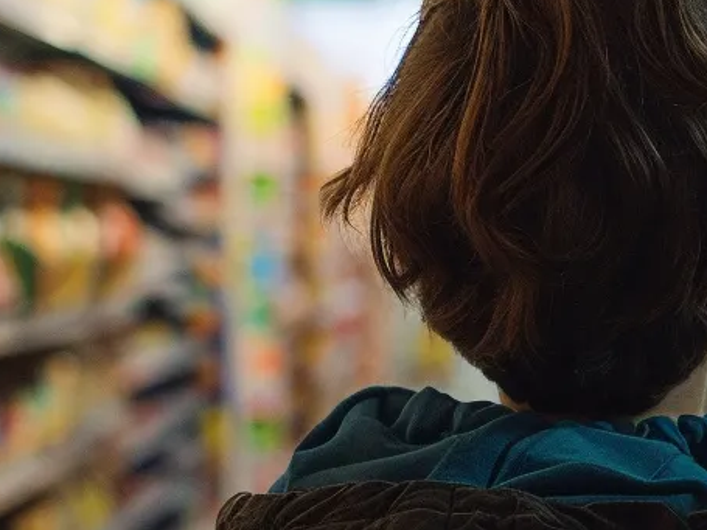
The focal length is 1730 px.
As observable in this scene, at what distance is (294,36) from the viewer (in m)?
8.31

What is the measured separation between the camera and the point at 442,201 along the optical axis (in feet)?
3.44

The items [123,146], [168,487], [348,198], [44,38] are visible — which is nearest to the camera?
[348,198]

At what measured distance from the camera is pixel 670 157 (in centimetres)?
99

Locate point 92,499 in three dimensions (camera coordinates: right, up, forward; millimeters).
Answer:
(-681, -624, 4702)

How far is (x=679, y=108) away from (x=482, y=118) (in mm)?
115

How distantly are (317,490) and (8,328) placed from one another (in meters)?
2.91

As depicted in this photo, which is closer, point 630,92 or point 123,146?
point 630,92

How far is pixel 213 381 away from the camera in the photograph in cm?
638

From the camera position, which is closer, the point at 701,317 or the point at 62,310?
the point at 701,317

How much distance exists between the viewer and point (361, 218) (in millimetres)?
1336

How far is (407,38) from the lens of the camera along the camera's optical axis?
3.74 feet

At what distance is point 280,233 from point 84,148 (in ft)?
9.20

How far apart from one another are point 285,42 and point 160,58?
102 inches

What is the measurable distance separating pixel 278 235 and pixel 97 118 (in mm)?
2543

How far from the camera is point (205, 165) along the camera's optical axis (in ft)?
20.6

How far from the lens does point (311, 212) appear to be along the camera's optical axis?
896cm

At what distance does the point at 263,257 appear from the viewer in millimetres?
6835

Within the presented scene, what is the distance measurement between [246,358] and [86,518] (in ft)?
6.47

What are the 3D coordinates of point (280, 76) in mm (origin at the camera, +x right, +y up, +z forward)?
(-292, 786, 7420)

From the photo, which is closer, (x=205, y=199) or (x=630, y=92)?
(x=630, y=92)

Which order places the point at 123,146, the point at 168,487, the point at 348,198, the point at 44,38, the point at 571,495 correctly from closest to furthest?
the point at 571,495, the point at 348,198, the point at 44,38, the point at 123,146, the point at 168,487

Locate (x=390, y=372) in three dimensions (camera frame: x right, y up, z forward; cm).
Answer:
(26, -73, 1185)
